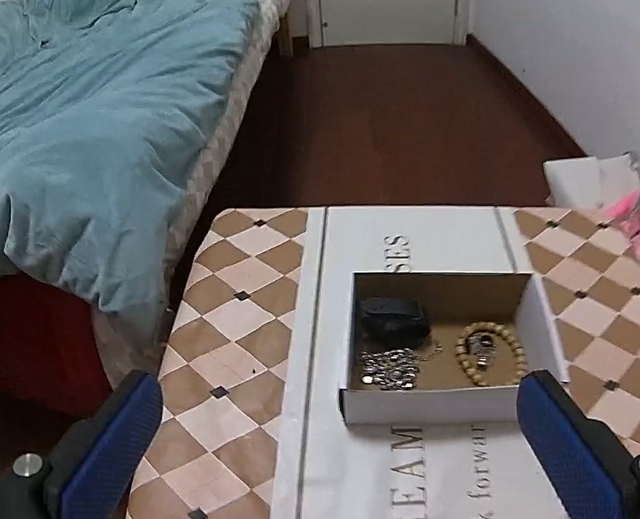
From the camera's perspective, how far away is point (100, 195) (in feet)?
1.42

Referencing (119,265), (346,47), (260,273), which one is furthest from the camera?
(346,47)

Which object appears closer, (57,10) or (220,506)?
(220,506)

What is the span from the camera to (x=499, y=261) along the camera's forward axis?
485 millimetres

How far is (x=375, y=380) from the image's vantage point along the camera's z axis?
38.9 cm

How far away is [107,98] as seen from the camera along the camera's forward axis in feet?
1.77

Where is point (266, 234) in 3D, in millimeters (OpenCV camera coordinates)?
(-67, -32, 545)

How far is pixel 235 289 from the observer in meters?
0.48

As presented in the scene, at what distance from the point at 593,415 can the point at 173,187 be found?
55.4 centimetres

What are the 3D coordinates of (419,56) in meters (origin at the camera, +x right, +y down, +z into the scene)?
(0.541, -1.116, 2.156)

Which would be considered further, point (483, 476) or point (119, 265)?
point (119, 265)

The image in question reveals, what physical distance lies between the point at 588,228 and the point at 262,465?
1.635 ft

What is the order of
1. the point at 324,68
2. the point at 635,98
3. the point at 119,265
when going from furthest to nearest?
the point at 324,68 > the point at 635,98 > the point at 119,265

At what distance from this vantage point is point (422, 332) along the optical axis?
1.324 feet

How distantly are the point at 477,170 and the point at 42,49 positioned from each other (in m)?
1.66

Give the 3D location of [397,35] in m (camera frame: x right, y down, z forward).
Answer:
(0.449, -1.314, 2.281)

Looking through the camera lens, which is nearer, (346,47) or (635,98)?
(635,98)

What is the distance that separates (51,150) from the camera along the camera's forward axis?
0.43 m

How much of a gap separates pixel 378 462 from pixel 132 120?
0.49 m

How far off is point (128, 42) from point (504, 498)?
110.7 centimetres

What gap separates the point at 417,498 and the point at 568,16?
1.58 m

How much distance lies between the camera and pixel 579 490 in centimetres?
7.1

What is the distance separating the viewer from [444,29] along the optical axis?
2.23m
